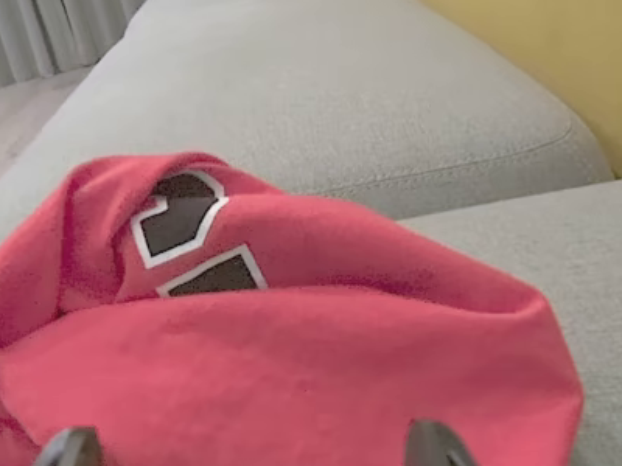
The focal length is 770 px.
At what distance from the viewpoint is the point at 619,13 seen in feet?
2.191

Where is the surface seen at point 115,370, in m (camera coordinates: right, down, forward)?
(-0.052, 0.036, 0.197)

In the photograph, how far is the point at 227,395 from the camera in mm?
195

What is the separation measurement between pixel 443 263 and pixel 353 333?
0.097ft

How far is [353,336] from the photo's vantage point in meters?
0.201

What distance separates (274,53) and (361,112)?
29.6 centimetres

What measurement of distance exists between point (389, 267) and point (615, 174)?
48.5 centimetres

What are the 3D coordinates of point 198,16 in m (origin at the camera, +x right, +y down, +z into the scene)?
(-0.191, -0.354, 1.355)

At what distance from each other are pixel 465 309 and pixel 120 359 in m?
0.093

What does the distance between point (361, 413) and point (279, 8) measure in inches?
44.64

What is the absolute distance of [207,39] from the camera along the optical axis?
1.113 m

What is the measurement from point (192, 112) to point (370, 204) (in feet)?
0.764

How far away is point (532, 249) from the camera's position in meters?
0.346

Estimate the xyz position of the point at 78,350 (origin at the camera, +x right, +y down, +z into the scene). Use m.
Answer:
(-0.063, 0.031, 0.202)

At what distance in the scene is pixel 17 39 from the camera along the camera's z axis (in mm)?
3601

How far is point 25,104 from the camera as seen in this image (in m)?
3.088

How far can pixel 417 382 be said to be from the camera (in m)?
0.198

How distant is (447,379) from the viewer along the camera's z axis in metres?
0.198
